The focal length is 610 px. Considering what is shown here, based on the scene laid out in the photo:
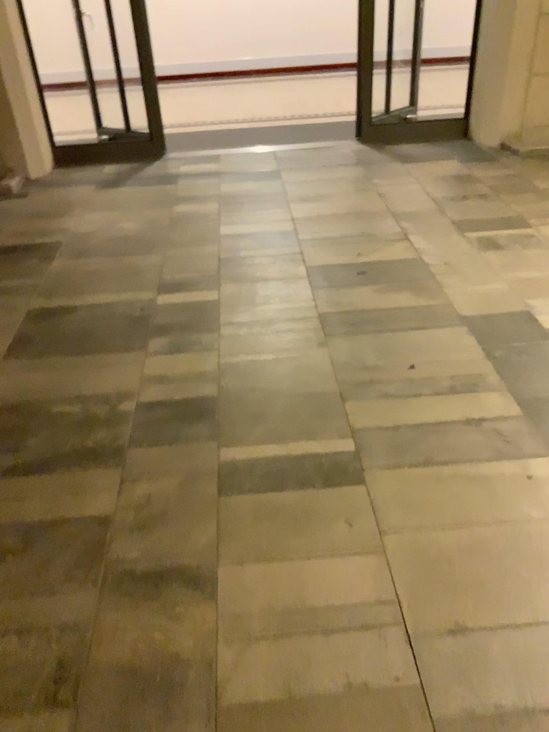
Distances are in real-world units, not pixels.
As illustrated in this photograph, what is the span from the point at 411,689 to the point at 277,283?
201 centimetres

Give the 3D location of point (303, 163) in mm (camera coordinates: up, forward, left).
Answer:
(1535, 4816, -235)

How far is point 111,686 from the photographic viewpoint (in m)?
1.37

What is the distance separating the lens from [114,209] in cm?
403

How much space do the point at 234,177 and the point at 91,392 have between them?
2.66m

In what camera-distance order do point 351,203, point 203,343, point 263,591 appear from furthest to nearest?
1. point 351,203
2. point 203,343
3. point 263,591

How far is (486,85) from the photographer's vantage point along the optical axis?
477cm

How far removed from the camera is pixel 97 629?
4.88 feet

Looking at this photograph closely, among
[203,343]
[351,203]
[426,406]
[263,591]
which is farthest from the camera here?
[351,203]

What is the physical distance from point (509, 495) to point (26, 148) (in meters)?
4.37

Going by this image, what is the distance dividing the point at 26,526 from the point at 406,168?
12.5 ft

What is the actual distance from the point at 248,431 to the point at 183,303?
3.29 ft

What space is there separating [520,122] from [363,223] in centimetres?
200

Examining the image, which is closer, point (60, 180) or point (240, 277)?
point (240, 277)

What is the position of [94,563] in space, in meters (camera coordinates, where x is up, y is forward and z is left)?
(-0.55, 1.65, 0.48)

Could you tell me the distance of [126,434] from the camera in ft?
6.88

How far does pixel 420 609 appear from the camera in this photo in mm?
1496

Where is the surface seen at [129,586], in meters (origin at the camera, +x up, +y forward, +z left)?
(-0.59, 1.59, 0.38)

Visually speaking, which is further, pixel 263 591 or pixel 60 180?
pixel 60 180

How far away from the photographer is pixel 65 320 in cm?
282

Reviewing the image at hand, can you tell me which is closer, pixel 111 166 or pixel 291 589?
pixel 291 589

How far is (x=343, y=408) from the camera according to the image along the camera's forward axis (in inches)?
85.5

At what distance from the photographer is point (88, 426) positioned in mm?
2148
